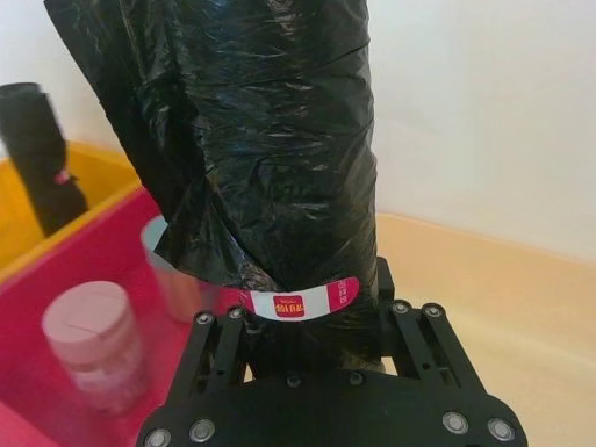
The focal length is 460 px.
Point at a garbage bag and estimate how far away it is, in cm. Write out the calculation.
Pixel: (21, 112)
Endpoints: (14, 164), (64, 144)
Apparent size = sqrt((64 - 14)^2 + (164 - 144)^2) = 54 px
True size ≈ 4.5 cm
Depth = focal length * true size / apparent size = 460 * 4.5 / 54 = 38.3 cm
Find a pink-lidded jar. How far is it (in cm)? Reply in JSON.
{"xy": [88, 325], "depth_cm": 27.2}
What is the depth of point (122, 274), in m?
0.41
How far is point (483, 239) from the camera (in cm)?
32.9
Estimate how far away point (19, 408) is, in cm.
31.3
